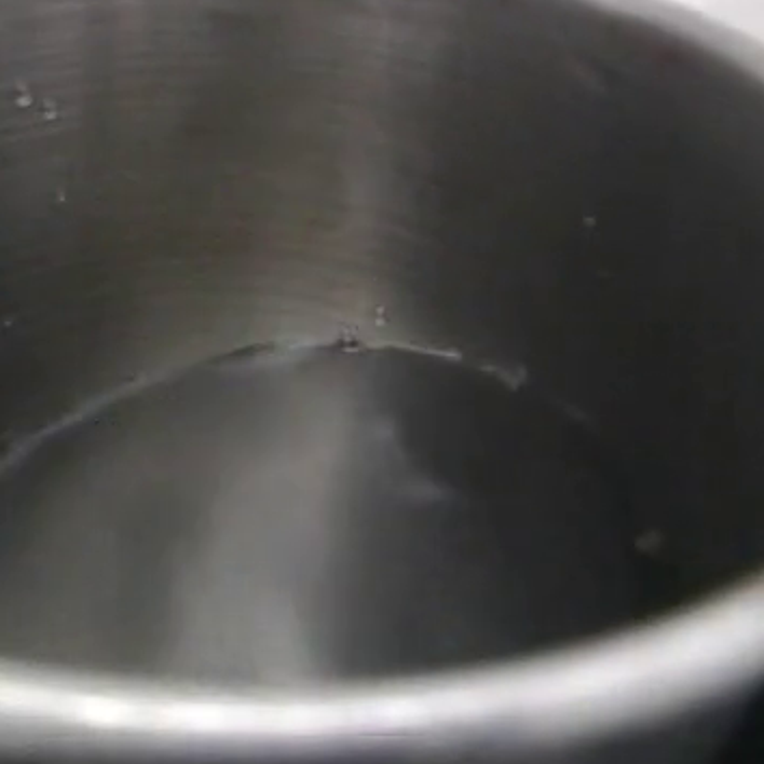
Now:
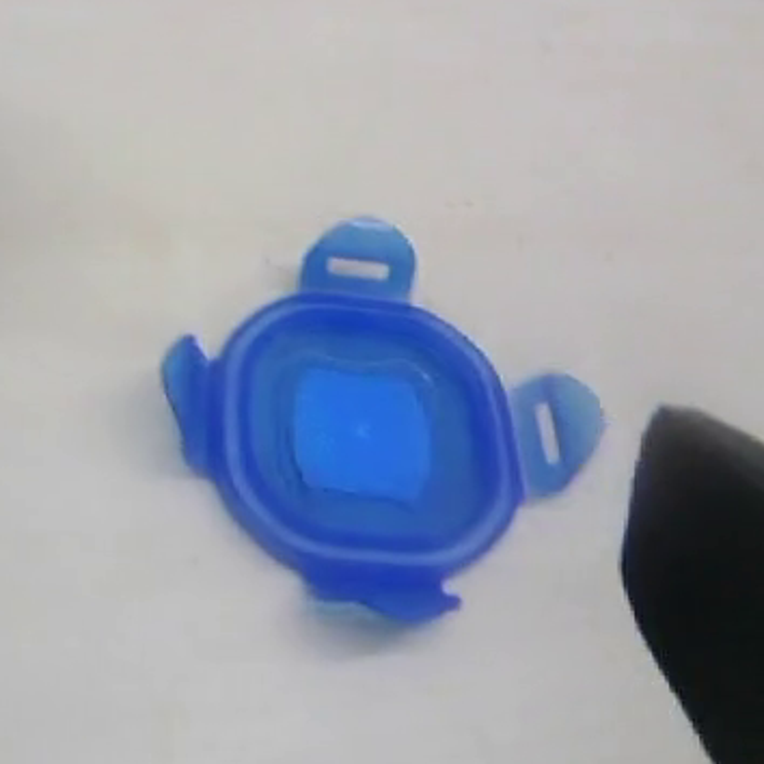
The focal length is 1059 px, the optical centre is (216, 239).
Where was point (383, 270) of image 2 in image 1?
out of view
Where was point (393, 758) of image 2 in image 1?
out of view
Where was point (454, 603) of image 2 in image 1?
out of view
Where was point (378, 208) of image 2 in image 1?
out of view
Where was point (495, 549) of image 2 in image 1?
out of view
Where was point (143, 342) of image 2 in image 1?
out of view
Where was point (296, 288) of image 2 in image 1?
out of view
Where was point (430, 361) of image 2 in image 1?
out of view
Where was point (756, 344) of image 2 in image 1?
out of view
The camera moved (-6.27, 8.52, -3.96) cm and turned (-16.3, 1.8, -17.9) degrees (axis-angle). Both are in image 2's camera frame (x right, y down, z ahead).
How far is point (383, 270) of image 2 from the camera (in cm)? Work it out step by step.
In image 1: out of view, so can't triangulate
Estimated depth ≈ 31.2 cm
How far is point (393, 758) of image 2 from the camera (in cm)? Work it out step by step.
In image 1: out of view, so can't triangulate
Estimated depth ≈ 23.5 cm
